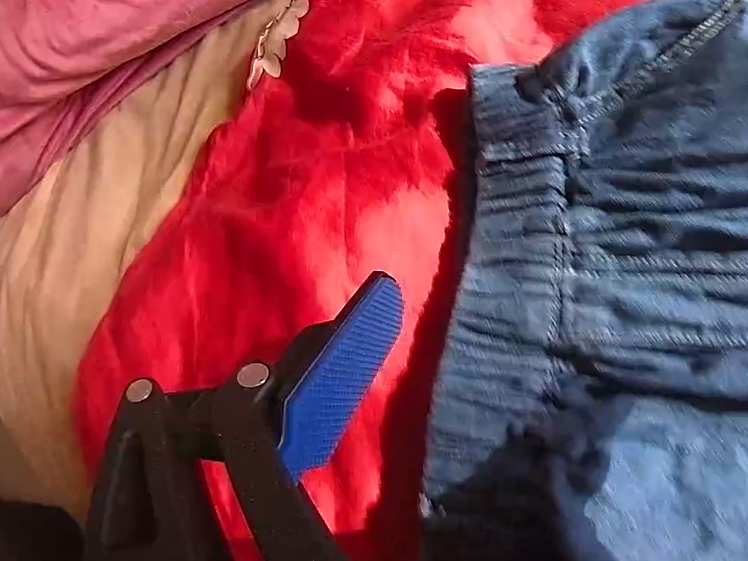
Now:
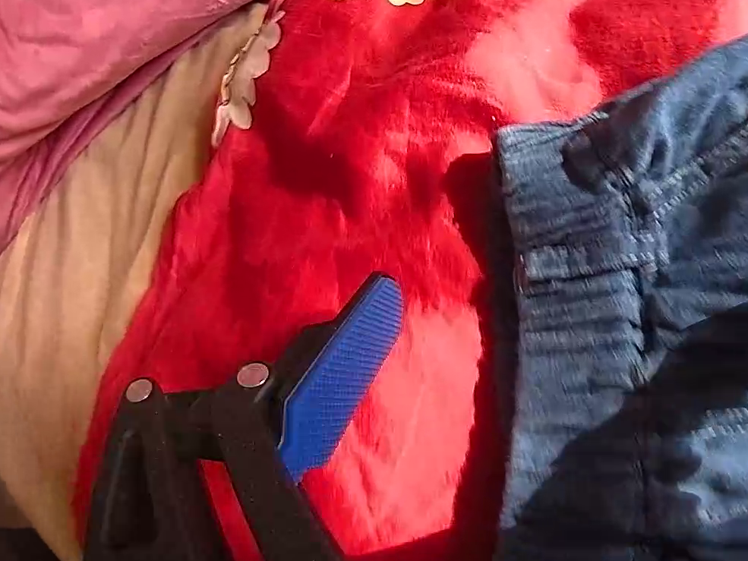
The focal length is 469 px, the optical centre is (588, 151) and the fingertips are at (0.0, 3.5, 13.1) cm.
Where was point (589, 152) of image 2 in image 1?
[534, 76]
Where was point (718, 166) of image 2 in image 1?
[628, 91]
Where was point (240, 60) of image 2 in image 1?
[274, 25]
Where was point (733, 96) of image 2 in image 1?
[643, 44]
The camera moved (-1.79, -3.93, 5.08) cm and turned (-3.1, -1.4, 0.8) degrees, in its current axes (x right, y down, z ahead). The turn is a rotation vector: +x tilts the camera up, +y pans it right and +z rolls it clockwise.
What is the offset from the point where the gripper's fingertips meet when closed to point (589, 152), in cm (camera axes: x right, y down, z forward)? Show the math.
Same point in image 1: (534, 76)
Lens distortion: small
Corrected for the turn = (534, 76) rotated by (3.1, 1.4, -0.8) degrees = (544, 51)
Disparity in y = 51 - 152 = -101 px
Pixels from centre = 51 - 151 = -100 px
Depth = (focal length × move down - pixels from centre × move ahead) / disparity = (469 × (-3.93) - (-100) × 5.08) / (-101) = (-1843.17 - (-508)) / (-101) = -1335.17 / (-101) = 13.2 cm
Right of the camera = (x - centre x) × depth / focal length = (589 - 588) × 13.2 / 469 = 0.0 cm
Down from the camera = (y - centre y) × depth / focal length = (152 - 151) × 13.2 / 469 = 0.0 cm
From the fingertips = (right, down, depth) - fingertips = (0.0, 0.0, 13.2) - (0.0, 3.5, 13.1) = (0.0, -3.5, 0.1) cm
Between the fingers? no
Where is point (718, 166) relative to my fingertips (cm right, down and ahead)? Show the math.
Same point in image 1: (628, 91)
Lens distortion: small
Corrected for the turn = (628, 91) rotated by (3.1, 1.4, -0.8) degrees = (639, 64)
Disparity in y = 64 - 166 = -102 px
Pixels from centre = 64 - 151 = -87 px
Depth = (focal length × move down - pixels from centre × move ahead) / disparity = (469 × (-3.93) - (-87) × 5.08) / (-102) = (-1843.17 - (-441.96)) / (-102) = -1401.21 / (-102) = 13.7 cm
Right of the camera = (x - centre x) × depth / focal length = (718 - 588) × 13.7 / 469 = 3.8 cm
Down from the camera = (y - centre y) × depth / focal length = (166 - 151) × 13.7 / 469 = 0.4 cm
From the fingertips = (right, down, depth) - fingertips = (3.8, 0.4, 13.7) - (0.0, 3.5, 13.1) = (3.8, -3.1, 0.6) cm
Between the fingers? no
